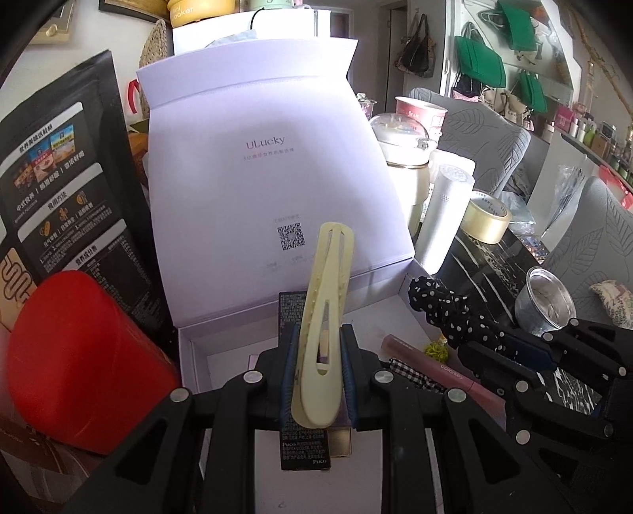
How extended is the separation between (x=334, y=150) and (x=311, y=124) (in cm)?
3.6

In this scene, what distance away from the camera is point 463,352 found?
114 millimetres

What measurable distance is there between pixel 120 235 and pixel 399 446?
20.4cm

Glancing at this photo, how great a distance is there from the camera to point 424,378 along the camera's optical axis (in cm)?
17.2

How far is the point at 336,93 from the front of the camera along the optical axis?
0.694ft

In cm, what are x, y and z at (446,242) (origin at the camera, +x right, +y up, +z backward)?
(15.0, 2.9, -24.9)

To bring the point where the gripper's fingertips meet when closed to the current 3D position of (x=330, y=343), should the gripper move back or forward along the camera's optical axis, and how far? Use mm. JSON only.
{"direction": "back", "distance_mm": 22}

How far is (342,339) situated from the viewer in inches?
4.12

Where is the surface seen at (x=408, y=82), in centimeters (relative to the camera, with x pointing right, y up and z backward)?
(85.2, 170.4, -162.1)

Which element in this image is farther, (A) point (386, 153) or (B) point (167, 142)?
(A) point (386, 153)

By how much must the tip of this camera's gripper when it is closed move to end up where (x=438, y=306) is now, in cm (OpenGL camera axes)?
(7.5, 1.2, -0.1)

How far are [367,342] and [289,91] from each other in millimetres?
262

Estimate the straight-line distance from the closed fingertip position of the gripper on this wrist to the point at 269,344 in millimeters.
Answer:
103

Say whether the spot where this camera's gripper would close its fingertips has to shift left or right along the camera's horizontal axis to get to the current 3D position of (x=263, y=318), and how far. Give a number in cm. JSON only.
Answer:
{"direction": "left", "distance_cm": 4.3}

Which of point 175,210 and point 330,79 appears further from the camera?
point 330,79

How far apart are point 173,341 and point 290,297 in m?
0.14

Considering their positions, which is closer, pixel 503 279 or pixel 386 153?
pixel 386 153

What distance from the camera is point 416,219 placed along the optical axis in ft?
0.89

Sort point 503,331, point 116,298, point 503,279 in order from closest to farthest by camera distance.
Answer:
point 503,331
point 116,298
point 503,279

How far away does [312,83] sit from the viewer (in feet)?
0.68

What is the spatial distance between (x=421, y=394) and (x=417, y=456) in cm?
3.1

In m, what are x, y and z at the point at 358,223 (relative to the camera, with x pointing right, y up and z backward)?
(0.037, 0.038, -0.204)

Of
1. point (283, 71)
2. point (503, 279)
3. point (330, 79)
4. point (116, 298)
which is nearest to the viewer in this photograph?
point (116, 298)

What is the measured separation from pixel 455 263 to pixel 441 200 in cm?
12.3

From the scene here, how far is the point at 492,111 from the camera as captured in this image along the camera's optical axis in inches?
15.82

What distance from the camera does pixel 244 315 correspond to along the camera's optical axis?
0.601 ft

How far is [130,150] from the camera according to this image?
0.12 metres
